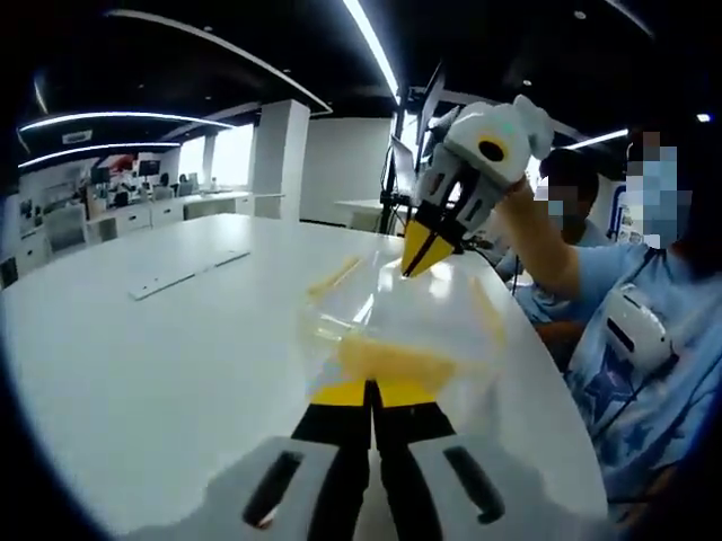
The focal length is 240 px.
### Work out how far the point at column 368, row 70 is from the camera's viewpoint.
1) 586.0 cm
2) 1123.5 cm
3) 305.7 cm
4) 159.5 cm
3) 305.7 cm

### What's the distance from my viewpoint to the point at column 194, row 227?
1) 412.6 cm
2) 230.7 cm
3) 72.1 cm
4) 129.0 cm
3) 72.1 cm

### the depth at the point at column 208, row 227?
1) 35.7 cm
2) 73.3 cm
2) 73.3 cm

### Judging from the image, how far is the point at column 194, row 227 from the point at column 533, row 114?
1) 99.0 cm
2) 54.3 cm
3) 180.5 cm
1) 99.0 cm

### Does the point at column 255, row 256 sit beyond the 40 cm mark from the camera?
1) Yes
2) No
1) Yes

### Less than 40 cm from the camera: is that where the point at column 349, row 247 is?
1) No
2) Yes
1) No

